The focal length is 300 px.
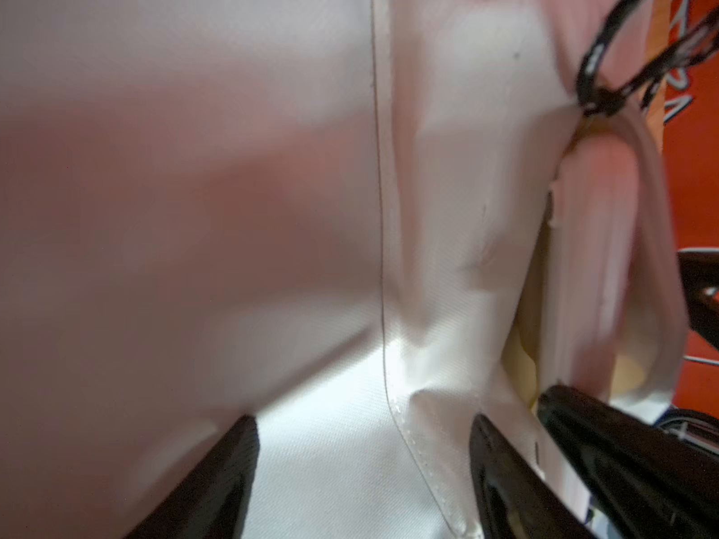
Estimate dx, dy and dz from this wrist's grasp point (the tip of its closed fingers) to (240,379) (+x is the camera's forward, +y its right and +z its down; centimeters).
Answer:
(-0.9, -3.3, -1.9)

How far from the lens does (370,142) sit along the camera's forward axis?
0.282ft

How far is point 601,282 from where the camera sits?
0.078 m

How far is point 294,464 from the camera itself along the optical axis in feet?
0.331

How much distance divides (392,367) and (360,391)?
0.54 inches

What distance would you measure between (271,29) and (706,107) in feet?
1.727

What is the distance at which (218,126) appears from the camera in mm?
69

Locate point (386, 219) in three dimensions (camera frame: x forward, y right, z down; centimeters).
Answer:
(9.6, 0.9, -1.5)

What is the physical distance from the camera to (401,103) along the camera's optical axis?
8.2cm

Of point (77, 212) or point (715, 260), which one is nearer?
point (77, 212)

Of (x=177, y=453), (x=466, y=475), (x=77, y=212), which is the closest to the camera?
(x=77, y=212)

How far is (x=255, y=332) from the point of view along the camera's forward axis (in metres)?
0.086

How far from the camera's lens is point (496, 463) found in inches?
3.02

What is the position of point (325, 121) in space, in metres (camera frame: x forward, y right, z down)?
(0.079, -0.009, -0.037)

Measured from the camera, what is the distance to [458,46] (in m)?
0.075

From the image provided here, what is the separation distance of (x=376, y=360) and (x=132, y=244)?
78mm

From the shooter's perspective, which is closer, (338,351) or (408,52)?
(408,52)

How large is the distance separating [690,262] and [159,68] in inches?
6.30

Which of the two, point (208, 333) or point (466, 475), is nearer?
point (208, 333)

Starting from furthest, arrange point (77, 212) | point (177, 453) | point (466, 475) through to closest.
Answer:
point (466, 475), point (177, 453), point (77, 212)

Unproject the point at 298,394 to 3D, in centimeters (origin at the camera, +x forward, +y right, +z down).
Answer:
(9.7, -1.9, 3.7)

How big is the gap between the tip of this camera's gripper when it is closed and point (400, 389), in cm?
2.5

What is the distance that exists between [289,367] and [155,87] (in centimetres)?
7.3

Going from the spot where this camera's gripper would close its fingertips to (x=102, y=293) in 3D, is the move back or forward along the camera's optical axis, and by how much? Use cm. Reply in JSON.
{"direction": "back", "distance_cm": 2.8}

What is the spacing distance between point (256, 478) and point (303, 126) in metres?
0.098

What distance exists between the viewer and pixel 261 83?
2.75 inches

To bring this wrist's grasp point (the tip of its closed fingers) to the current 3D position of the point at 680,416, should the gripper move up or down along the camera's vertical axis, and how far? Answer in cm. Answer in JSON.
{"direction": "down", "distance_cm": 17.9}
